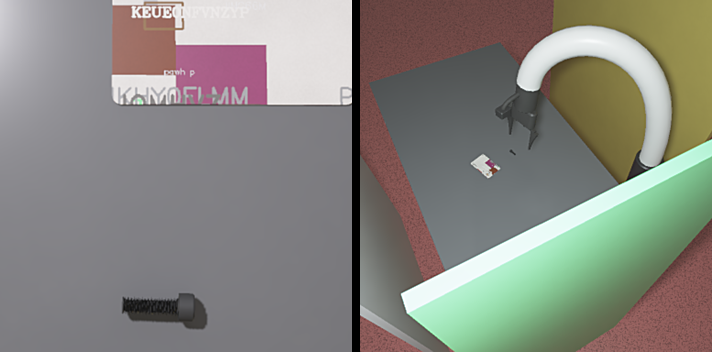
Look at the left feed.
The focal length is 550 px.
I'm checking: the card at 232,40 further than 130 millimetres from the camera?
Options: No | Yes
Yes
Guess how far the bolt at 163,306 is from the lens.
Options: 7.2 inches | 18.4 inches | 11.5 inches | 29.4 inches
7.2 inches
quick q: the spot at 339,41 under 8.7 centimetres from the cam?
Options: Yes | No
No
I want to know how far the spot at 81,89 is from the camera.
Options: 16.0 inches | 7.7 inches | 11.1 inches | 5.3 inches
7.7 inches
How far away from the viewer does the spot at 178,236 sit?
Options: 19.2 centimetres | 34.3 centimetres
19.2 centimetres
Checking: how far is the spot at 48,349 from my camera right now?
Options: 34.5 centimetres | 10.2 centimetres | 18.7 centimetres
18.7 centimetres
